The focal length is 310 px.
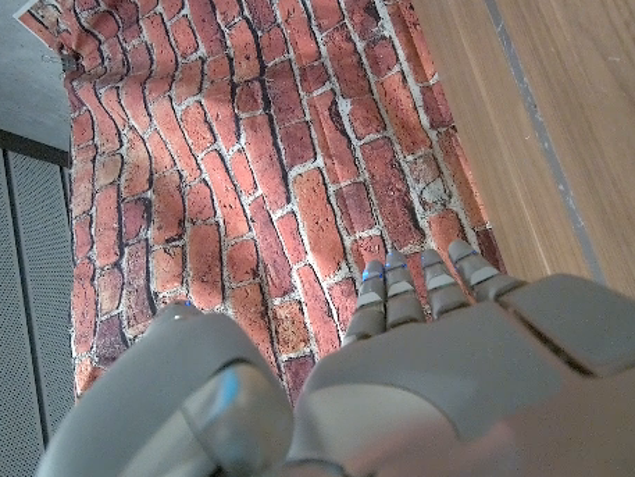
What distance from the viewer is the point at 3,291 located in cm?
122.3

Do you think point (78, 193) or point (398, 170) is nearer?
point (398, 170)

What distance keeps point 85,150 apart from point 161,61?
0.913ft

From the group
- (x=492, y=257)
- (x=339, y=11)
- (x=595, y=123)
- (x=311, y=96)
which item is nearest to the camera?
(x=595, y=123)

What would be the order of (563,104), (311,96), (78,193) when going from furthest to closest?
(78,193) > (311,96) > (563,104)

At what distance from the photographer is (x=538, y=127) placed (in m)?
0.263

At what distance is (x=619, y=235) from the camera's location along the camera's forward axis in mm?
196

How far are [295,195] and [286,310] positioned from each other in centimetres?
19.9

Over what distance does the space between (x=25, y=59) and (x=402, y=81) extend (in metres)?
1.267

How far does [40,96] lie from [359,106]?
1.331 meters

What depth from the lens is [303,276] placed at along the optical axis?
0.576m

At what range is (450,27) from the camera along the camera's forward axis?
0.415m

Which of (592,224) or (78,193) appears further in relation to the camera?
(78,193)

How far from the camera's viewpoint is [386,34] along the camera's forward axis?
2.057 ft

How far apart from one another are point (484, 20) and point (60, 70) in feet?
4.698

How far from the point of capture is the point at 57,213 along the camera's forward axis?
146.4 centimetres

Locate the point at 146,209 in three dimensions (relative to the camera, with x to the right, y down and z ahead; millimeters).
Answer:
(-359, -56, 713)

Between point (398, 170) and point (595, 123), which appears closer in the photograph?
point (595, 123)

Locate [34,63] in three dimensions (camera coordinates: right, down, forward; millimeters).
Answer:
(-931, -533, 1174)

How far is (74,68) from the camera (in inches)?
36.01

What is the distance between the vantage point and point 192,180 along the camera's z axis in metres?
0.734

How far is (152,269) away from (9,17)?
93.0 centimetres

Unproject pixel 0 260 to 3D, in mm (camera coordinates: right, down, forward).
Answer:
(-1115, 77, 1246)
